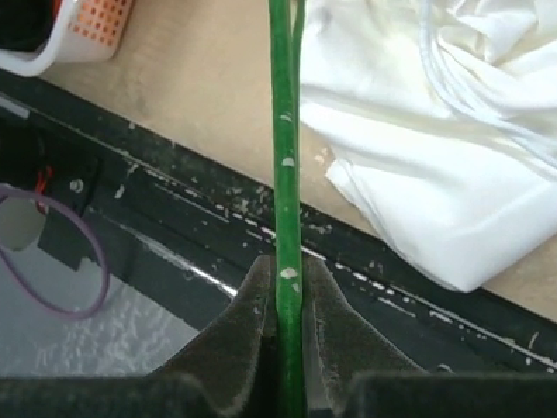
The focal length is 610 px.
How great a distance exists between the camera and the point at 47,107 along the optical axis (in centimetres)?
67.8

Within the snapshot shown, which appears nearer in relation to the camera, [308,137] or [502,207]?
[502,207]

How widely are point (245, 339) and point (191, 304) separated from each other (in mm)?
476

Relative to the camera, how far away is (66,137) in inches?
25.90

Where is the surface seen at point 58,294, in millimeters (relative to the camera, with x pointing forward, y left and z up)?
(641, 229, -89)

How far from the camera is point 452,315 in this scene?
0.45 meters

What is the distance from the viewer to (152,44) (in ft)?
1.99

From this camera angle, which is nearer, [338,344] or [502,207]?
[338,344]

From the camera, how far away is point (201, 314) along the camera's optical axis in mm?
551

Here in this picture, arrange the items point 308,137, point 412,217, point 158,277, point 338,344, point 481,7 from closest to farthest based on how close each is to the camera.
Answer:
point 338,344, point 481,7, point 412,217, point 308,137, point 158,277

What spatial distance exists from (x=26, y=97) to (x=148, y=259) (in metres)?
0.26

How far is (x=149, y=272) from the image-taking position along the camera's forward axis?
0.58 meters

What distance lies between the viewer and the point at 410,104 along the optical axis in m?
0.43

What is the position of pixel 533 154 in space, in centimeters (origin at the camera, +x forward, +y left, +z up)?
(40.1, -17.0, 3.6)

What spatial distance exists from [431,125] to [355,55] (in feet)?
0.25

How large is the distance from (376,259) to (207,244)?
0.523ft

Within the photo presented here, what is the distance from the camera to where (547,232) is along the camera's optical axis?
40.2cm
